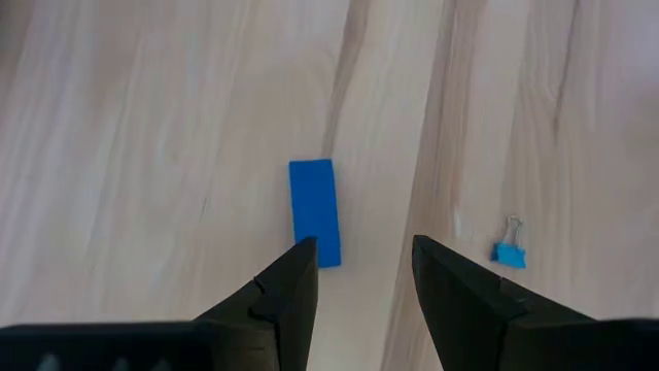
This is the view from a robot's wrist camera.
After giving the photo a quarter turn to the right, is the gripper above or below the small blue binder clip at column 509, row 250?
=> above
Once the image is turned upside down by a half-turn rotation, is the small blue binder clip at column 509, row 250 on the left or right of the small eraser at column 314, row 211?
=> left
